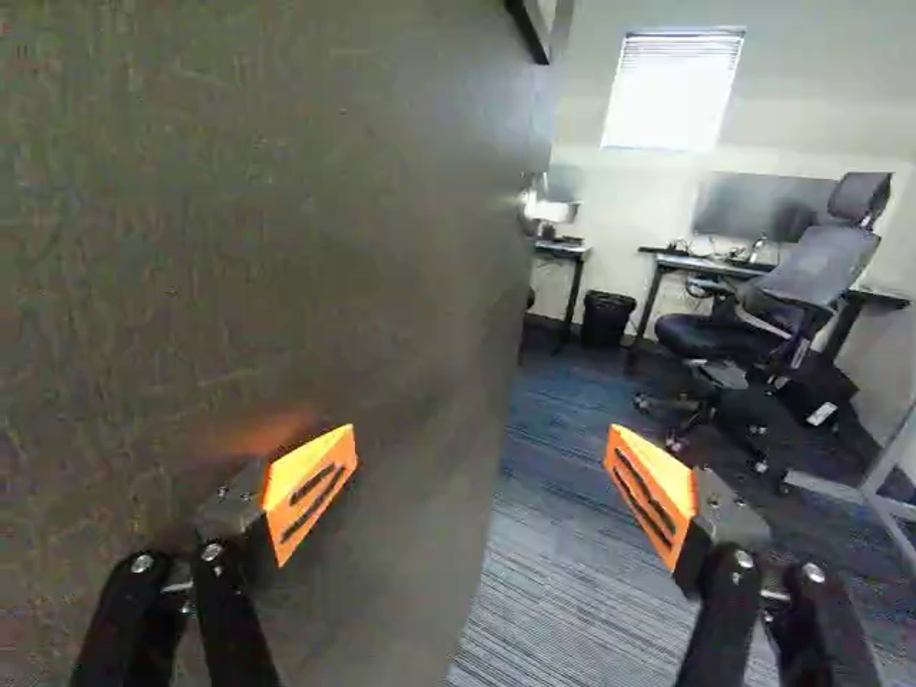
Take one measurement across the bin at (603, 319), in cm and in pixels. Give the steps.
True size: about 30.5 cm
Edges: (584, 318), (625, 322)
Size in the image = sqrt((625 - 584)^2 + (322 - 318)^2) = 41 px
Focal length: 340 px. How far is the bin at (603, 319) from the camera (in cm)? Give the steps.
Distance from the camera = focal length * true size / size in the image = 340 * 30.5 / 41 = 252.9 cm
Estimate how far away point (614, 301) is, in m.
2.56
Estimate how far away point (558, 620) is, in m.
0.90
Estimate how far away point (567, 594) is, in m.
0.96
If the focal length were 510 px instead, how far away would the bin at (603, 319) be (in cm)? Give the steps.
Distance from the camera = focal length * true size / size in the image = 510 * 30.5 / 41 = 379.4 cm
